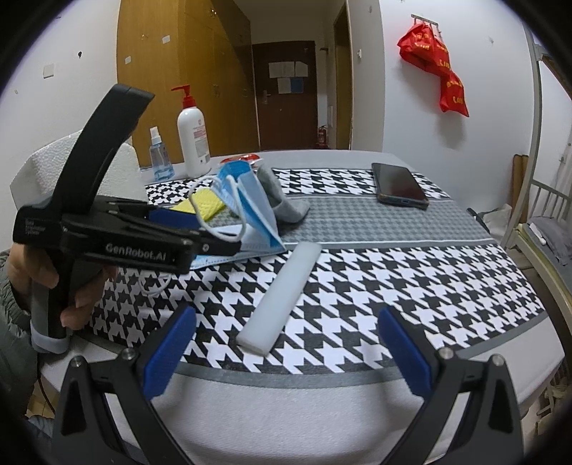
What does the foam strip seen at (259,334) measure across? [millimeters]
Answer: 22 millimeters
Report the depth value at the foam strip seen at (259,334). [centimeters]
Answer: 12.4 centimeters
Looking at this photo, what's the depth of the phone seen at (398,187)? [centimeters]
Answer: 28.8 centimeters
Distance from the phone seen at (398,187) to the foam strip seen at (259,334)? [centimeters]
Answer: 28.2 centimeters
